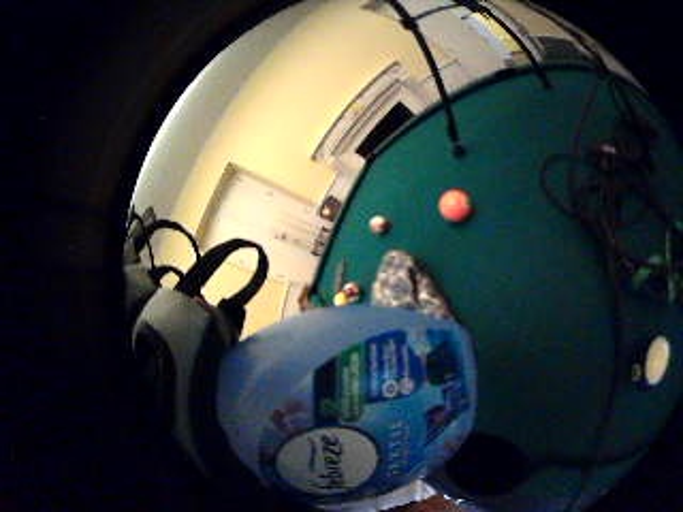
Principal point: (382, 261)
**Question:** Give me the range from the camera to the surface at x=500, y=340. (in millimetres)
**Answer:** Approximately 165 millimetres.

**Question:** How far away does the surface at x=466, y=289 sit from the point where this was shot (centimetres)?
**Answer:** It's 23.6 centimetres away.

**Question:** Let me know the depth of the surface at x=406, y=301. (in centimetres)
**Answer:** 25.3 centimetres, roughly.

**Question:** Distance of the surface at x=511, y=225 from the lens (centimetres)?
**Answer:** Estimated at 20.4 centimetres.

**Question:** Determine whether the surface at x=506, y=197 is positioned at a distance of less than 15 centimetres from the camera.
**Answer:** No

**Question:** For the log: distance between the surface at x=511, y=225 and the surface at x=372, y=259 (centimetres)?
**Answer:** Best guess: 40.3 centimetres.

